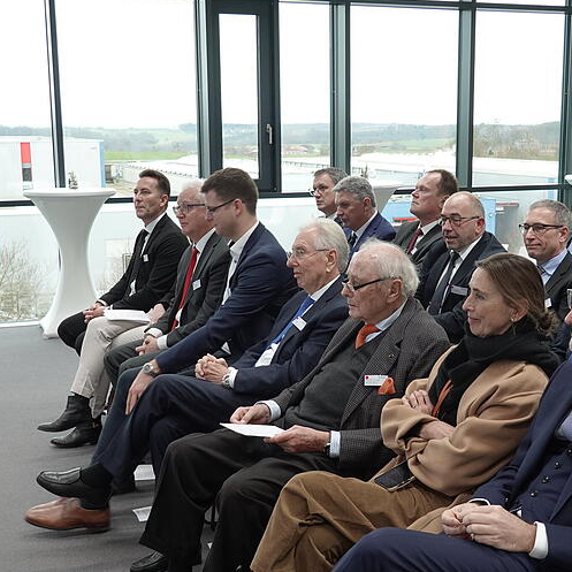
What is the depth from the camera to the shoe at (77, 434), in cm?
520.7
